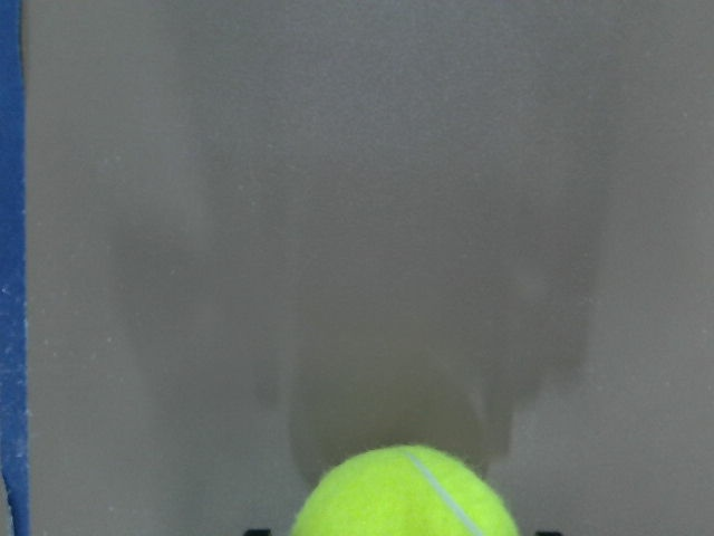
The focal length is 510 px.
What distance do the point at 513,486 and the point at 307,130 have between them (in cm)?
14.1

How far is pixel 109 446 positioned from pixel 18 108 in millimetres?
113

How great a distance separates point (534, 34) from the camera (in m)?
0.151

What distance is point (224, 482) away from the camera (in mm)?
181

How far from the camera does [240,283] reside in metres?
0.166

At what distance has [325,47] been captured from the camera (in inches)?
5.96

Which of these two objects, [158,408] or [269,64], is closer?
[269,64]

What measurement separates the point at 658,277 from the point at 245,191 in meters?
0.135

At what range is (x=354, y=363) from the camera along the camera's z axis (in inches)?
6.77

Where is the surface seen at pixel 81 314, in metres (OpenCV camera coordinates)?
(-0.090, 0.016, 0.168)

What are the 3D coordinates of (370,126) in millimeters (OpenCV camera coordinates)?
(4, -42, 156)

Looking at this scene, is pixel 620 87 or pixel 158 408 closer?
pixel 620 87

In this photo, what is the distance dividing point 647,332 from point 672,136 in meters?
0.063

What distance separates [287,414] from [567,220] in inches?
4.41

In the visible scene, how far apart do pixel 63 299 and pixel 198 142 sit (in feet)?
0.224

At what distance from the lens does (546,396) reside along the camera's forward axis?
175mm

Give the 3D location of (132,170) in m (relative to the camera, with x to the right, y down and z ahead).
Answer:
(-0.069, -0.030, 0.158)

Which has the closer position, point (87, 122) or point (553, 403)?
point (87, 122)

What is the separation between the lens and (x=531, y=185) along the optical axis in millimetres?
160

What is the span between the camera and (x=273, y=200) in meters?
0.160

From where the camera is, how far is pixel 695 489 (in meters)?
0.183
